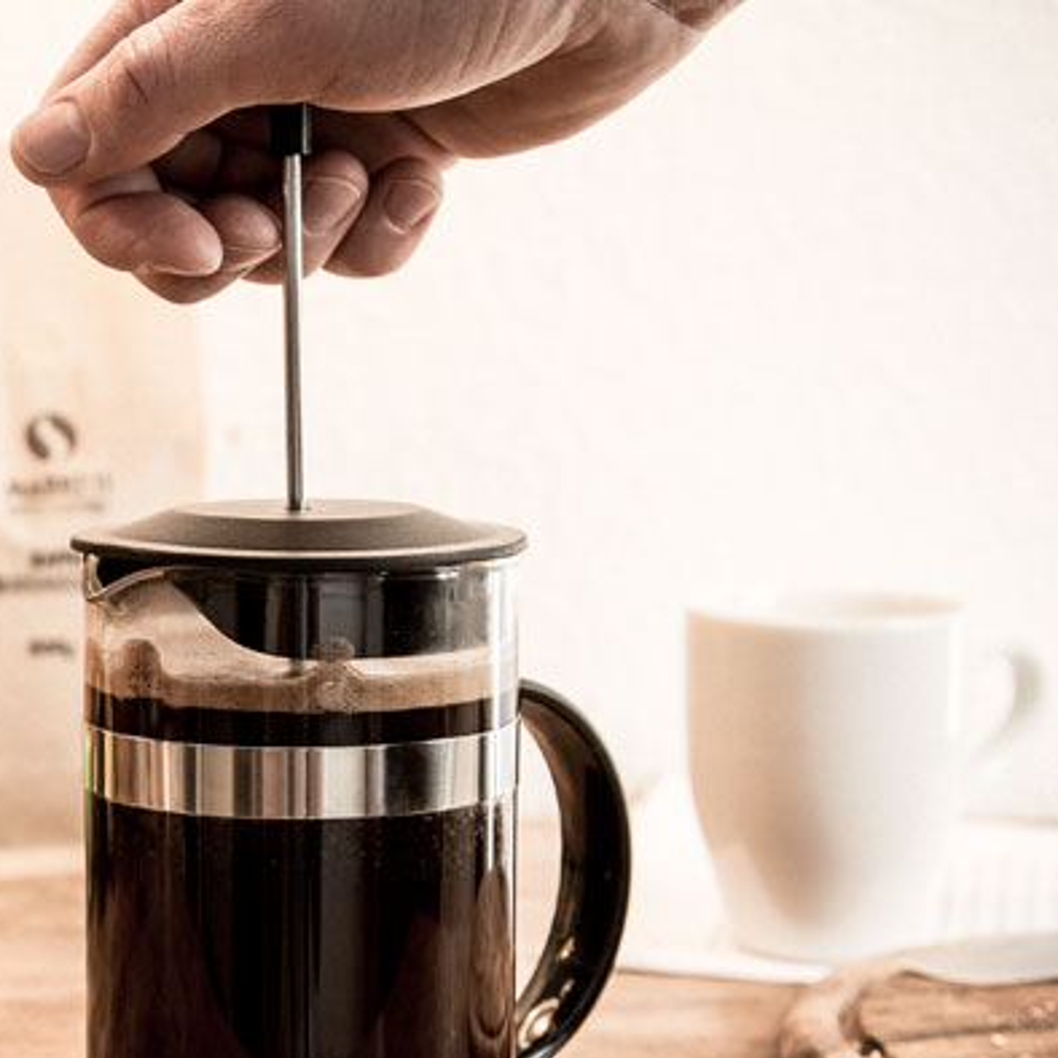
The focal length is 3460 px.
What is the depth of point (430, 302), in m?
1.271
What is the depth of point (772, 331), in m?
1.259
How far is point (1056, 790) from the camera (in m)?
1.278
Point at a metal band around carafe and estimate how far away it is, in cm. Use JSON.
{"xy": [299, 777], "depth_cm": 79.0}
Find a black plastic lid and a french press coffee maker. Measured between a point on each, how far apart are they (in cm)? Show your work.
Black plastic lid: pixel (302, 538), depth ~ 78.2 cm
French press coffee maker: pixel (318, 887), depth ~ 79.7 cm
Difference across the image ~ 8.0 cm
Depth difference = 79.7 - 78.2 = 1.5 cm
Straight-line distance = sqrt(difference across the image**2 + depth difference**2) = sqrt(8.0**2 + 1.5**2) = 8.1 cm
